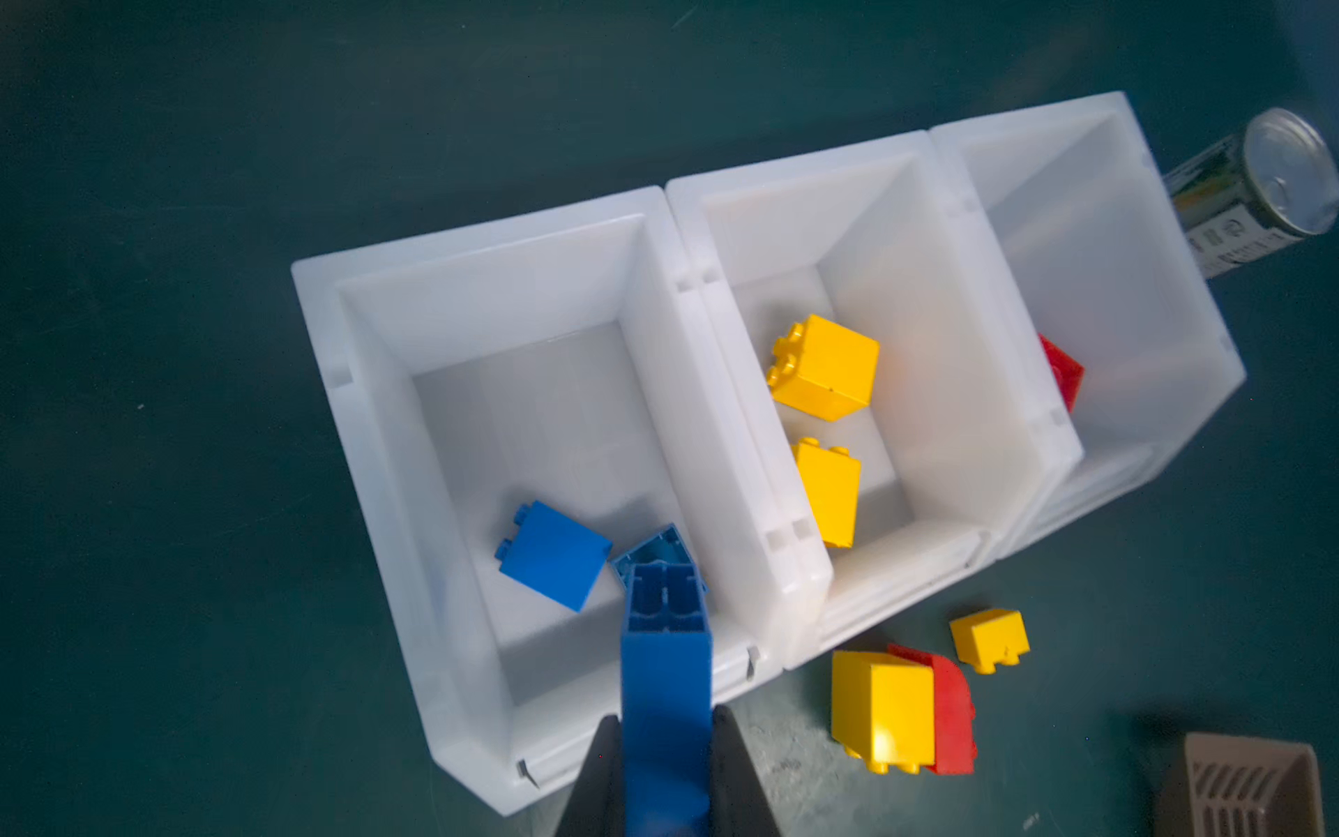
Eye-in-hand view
Operator: Would the centre of the photo get closer to the red lego at column 955, row 748 if the red lego at column 955, row 748 were nudged slightly rightward?
Robot: No.
Operator: Explaining to a person looking back at the camera: is the blue lego at column 555, row 556 on their left or right relative to the yellow brick at column 820, row 376?
Robot: Right.
Operator: If this picture were projected onto a screen, which side would the red lego at column 955, row 748 be on for the audience in front: right or left?
Robot: Right.
Operator: Does moving the yellow brick at column 820, row 376 rightward, as the camera sees it, eat into the gap between it and the blue lego at column 555, row 556?
Robot: No.
